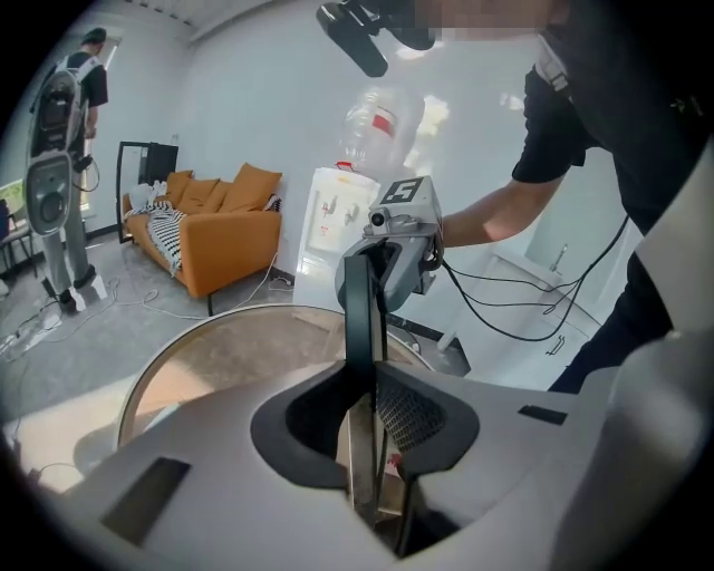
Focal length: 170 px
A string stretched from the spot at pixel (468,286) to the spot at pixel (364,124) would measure 1.119 m.
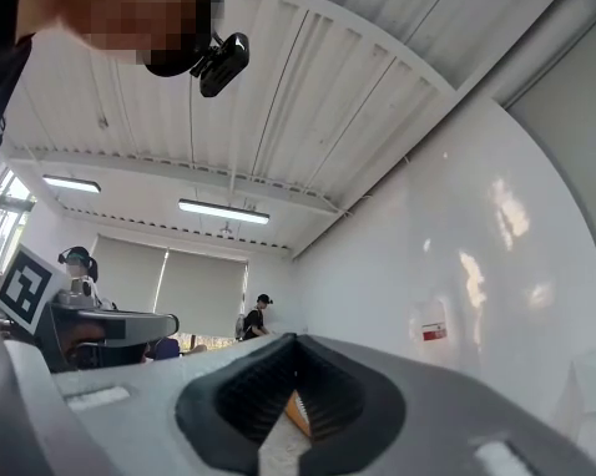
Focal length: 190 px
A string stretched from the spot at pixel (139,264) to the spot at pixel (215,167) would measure 2.928 m.
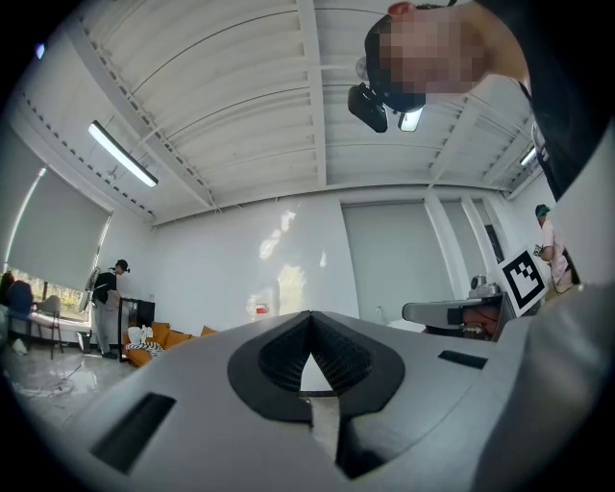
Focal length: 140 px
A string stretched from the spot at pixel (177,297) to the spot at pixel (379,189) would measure 3.860 m.
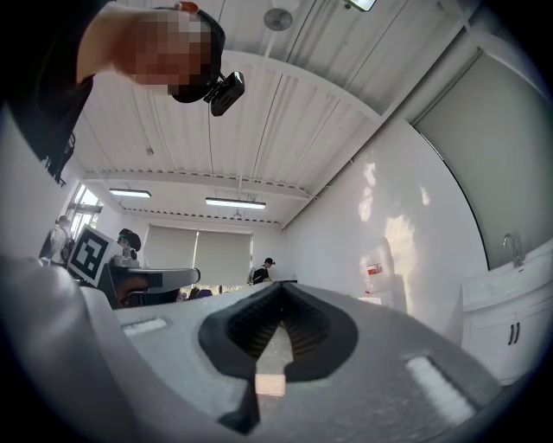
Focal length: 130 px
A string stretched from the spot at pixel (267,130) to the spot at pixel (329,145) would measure 0.992 m.
